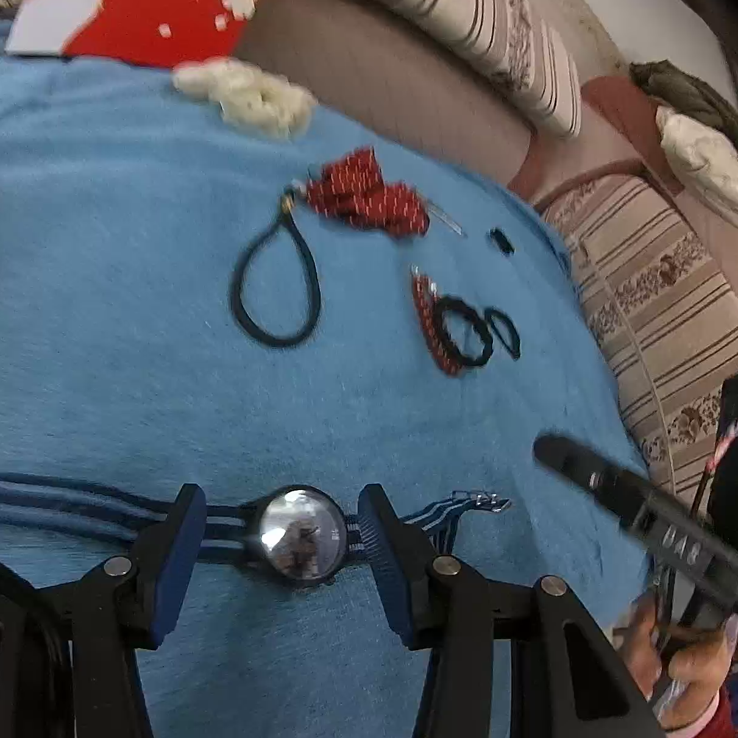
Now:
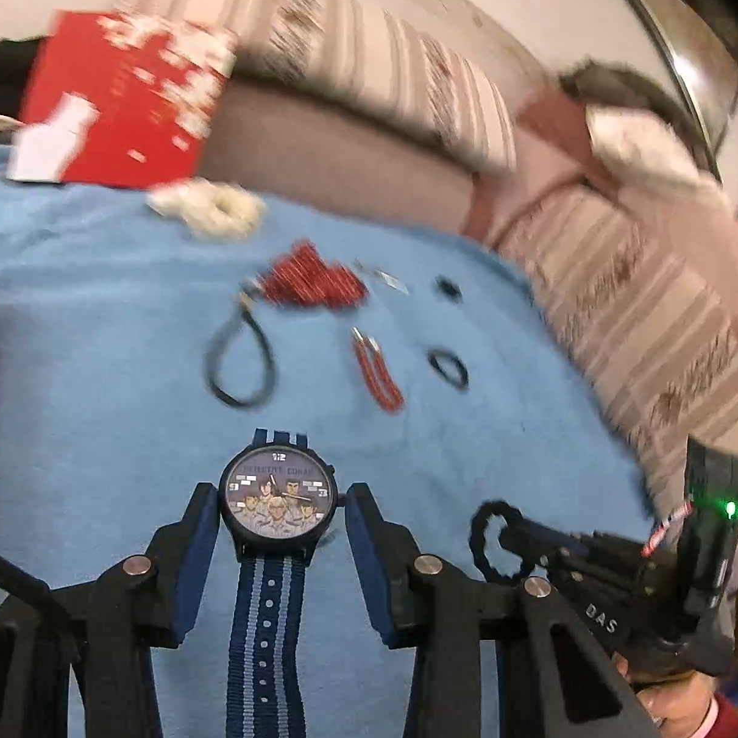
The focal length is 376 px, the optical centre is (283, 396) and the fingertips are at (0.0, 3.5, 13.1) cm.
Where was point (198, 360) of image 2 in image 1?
[221, 274]
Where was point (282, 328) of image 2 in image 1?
[330, 247]
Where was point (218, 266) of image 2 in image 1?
[254, 157]
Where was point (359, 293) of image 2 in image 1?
[420, 222]
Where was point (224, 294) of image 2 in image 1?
[261, 193]
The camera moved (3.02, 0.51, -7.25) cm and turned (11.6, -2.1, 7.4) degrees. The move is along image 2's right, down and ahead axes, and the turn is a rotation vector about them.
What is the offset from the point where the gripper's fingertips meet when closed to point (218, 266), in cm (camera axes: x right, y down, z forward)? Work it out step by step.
In image 1: (254, 157)
Lens distortion: too large to triangulate
Depth ≈ 33.1 cm
Right of the camera ≈ -6.1 cm
Down from the camera ≈ -12.2 cm
Offset = (right, down, depth) − fingertips = (-6.1, -12.2, 33.1) − (0.0, 3.5, 13.1) = (-6.1, -15.7, 20.0) cm
Between the fingers? no
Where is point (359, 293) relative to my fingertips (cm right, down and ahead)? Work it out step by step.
In image 1: (420, 222)
Lens distortion: too large to triangulate
Depth ≈ 34.8 cm
Right of the camera ≈ 7.3 cm
Down from the camera ≈ -10.0 cm
Offset = (right, down, depth) − fingertips = (7.3, -10.0, 34.8) − (0.0, 3.5, 13.1) = (7.3, -13.5, 21.7) cm
Between the fingers? no
